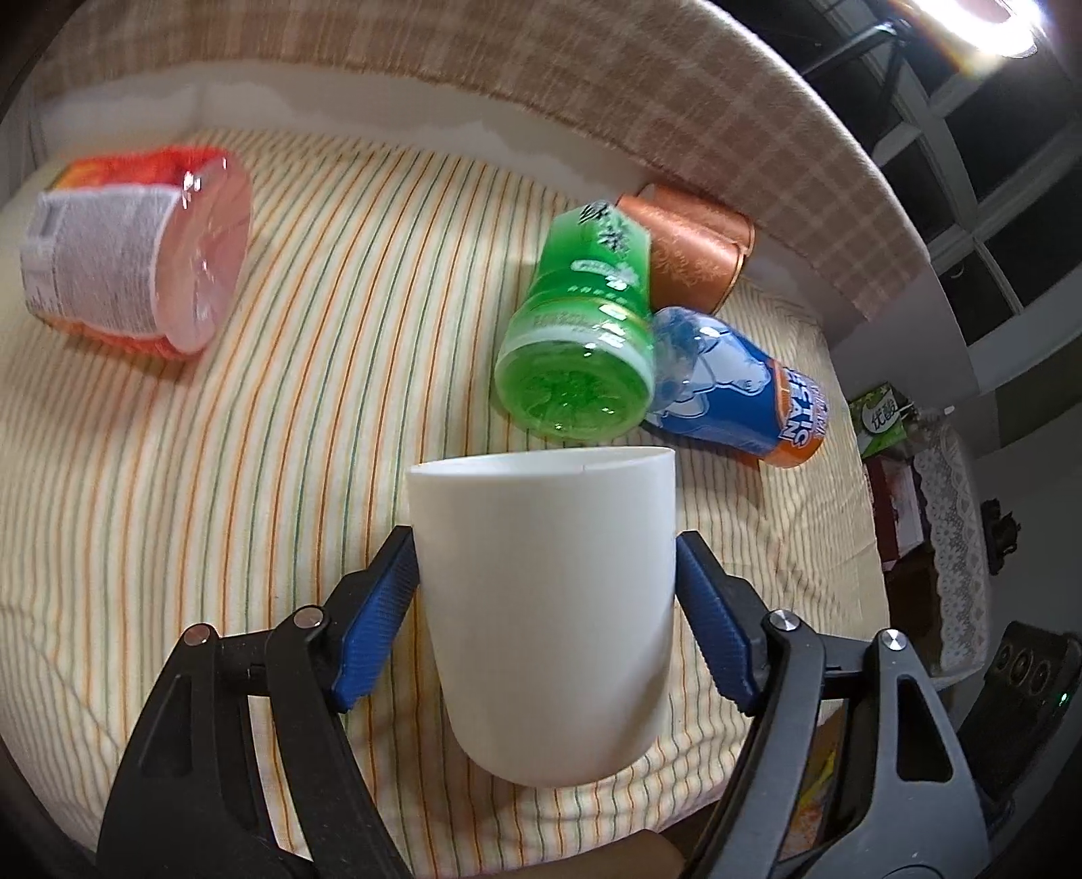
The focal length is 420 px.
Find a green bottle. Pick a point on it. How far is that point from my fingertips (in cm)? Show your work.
Where the fingertips would meet: at (541, 536), depth ≈ 13.1 cm
Green bottle: at (576, 352), depth ≈ 14.6 cm
Ahead = object depth - fingertip depth = 14.6 - 13.1 = 1.5 cm
Right of the fingertips ≈ 1.2 cm
Down from the fingertips ≈ -6.2 cm
Straight-line distance = sqrt(ahead^2 + right^2 + down^2) = sqrt(1.5^2 + 1.2^2 + (-6.2)^2) = 6.5 cm
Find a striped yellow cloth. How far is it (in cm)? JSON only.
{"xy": [220, 489], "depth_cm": 12.2}
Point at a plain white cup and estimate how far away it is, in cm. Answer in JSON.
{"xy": [546, 556], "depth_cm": 7.9}
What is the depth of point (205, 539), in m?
0.11
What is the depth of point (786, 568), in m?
0.23
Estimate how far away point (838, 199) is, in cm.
26.0
